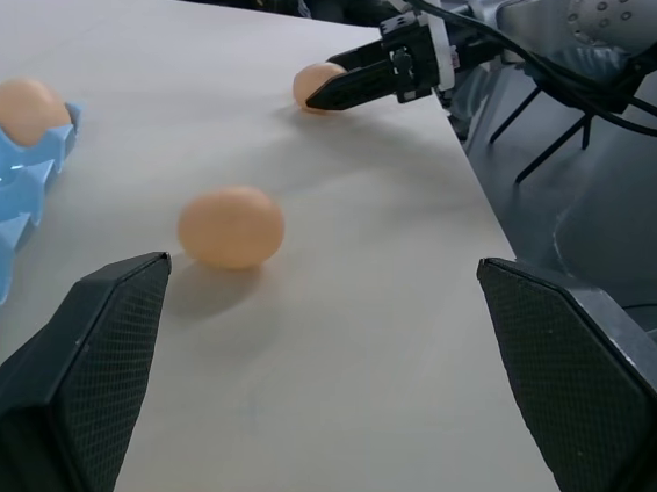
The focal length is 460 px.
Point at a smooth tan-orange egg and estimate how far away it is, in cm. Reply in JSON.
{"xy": [320, 72], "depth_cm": 36.5}
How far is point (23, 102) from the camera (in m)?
0.26
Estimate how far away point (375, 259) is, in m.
0.23
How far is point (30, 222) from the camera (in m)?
0.21
